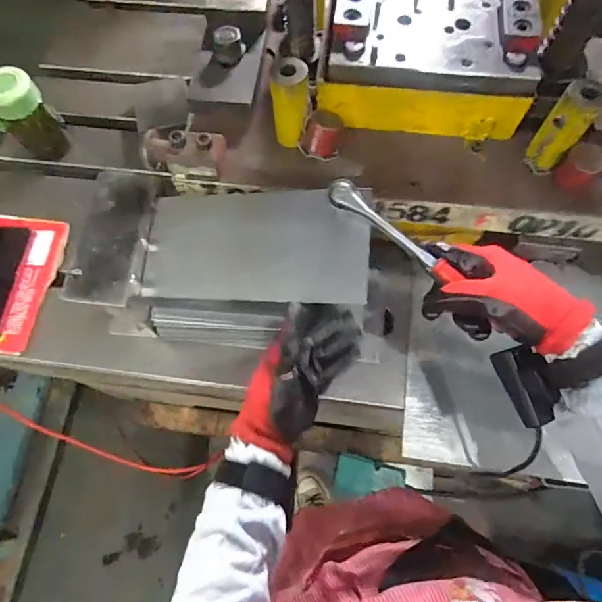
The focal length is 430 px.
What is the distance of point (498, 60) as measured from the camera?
0.453 m

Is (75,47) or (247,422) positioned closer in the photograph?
(247,422)

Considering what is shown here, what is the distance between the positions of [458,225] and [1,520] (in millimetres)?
1423

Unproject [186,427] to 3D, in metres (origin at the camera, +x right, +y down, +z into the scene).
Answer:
(-0.338, 0.374, 1.300)

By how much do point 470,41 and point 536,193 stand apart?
0.614 ft

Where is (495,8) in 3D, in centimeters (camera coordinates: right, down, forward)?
(22.0, -33.0, 47.8)

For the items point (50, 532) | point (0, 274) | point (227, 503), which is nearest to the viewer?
point (227, 503)

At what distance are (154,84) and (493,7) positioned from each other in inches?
19.11

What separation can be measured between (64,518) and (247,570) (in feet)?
4.537

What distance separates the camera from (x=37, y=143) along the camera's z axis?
2.187ft

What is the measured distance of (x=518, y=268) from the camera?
37.6 cm

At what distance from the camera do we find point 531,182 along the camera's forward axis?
1.666ft

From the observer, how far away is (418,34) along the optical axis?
1.560 ft

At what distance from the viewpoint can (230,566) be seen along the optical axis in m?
0.341

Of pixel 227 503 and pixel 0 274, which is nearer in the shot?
pixel 227 503

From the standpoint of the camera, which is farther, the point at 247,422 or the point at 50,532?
the point at 50,532

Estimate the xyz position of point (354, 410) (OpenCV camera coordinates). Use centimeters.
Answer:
(6.8, 13.7, 55.2)

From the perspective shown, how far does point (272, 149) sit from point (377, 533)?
0.461m

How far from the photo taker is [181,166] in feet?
1.642

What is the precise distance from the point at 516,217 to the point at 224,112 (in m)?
0.375

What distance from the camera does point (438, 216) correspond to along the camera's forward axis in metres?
0.513

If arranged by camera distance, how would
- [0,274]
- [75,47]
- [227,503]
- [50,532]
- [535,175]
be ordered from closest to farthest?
[227,503] → [535,175] → [0,274] → [75,47] → [50,532]

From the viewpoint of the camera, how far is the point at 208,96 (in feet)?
1.746
